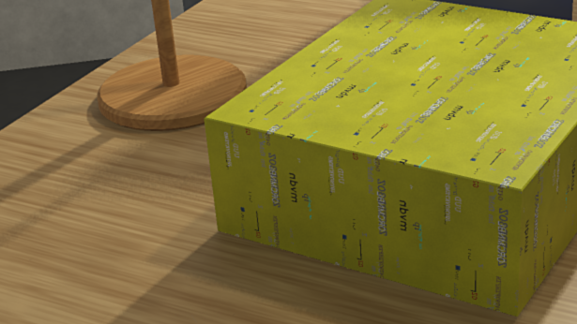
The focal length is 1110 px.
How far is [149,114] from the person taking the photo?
2.862 ft

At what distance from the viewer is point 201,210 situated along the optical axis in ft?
2.51

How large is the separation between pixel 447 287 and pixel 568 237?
0.309 feet

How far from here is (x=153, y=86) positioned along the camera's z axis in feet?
3.01

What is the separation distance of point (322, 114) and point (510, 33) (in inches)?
6.94

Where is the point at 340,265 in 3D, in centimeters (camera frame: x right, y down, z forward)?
(3.2, 6.5, 69.2)

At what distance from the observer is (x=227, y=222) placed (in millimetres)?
730

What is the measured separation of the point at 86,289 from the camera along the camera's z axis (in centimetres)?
69.1

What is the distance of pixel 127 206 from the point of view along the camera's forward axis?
2.551 feet

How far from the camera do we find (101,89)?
921 mm

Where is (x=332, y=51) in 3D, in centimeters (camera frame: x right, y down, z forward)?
(3.1, -7.7, 77.5)

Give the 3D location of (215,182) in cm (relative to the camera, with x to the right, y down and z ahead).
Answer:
(-4.8, 1.3, 71.9)

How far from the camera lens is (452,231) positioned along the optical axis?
63.2 centimetres

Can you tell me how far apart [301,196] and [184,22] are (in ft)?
1.44

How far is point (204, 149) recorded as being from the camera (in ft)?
2.77
